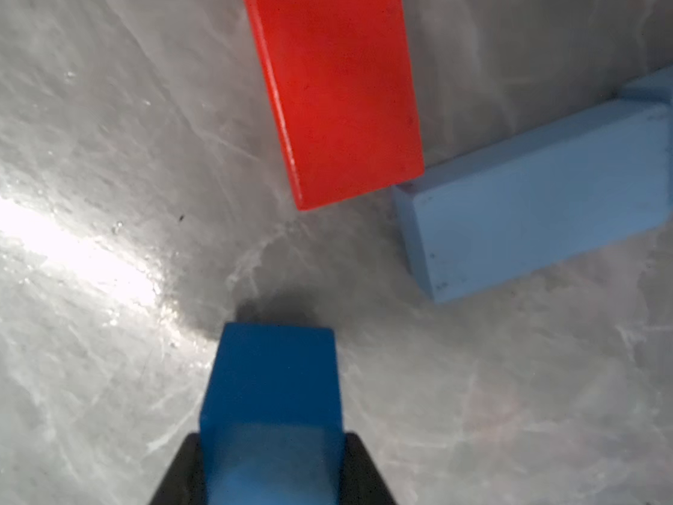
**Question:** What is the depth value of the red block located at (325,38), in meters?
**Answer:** 0.079 m.

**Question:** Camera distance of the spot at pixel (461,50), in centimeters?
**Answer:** 10.4 cm.

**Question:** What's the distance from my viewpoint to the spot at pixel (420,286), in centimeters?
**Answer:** 11.6 cm.

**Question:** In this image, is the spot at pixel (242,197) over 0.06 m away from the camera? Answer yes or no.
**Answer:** Yes.

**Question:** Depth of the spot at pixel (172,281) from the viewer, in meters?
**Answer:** 0.104 m.

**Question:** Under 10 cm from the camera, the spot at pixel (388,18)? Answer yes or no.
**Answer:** Yes.

